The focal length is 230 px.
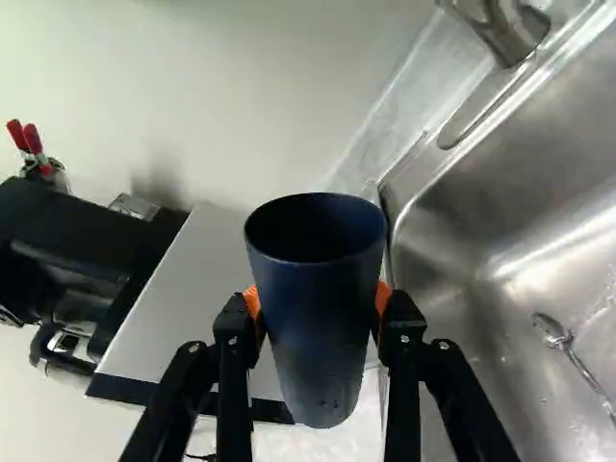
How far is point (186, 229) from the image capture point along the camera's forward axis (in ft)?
1.483

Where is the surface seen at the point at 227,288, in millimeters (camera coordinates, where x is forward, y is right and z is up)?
(427, -165, -91)

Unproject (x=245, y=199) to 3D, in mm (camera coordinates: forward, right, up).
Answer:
(588, -181, 101)

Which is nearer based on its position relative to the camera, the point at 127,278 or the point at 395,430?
the point at 395,430

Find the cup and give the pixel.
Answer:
[318,327]

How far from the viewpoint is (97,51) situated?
37.0cm

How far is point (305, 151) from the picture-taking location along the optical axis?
0.477m

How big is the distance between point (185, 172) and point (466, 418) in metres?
0.628

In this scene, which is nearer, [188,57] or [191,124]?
[188,57]

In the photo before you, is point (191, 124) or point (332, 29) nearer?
point (332, 29)

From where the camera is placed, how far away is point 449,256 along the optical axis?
385 mm

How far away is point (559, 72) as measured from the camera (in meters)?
0.220

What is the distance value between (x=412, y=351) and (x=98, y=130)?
0.687 m

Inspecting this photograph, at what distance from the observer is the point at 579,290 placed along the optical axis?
0.292 metres

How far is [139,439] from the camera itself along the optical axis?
0.081 metres

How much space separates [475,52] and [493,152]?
15.3 centimetres

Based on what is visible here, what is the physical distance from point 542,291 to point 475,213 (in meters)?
0.145

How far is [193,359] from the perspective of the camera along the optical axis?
11.3 cm
